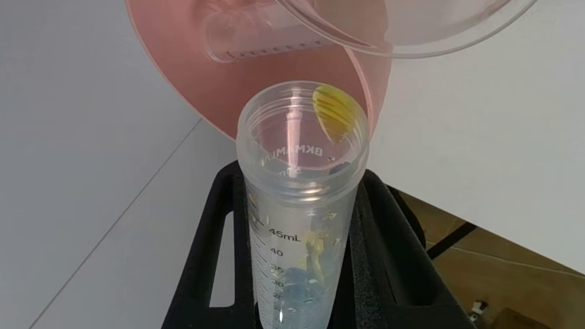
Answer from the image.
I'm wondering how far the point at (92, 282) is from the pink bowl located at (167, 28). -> ~10.2 in
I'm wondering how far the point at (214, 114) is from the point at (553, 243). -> ~10.5 in
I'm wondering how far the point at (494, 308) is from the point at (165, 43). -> ~79.6 in
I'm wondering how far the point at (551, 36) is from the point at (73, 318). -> ~16.5 in
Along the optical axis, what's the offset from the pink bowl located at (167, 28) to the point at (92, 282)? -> ~5.1 in
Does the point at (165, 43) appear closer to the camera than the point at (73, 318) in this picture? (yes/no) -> yes
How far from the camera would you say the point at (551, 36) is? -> ~8.2 in
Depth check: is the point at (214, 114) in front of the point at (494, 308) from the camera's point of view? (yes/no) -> yes
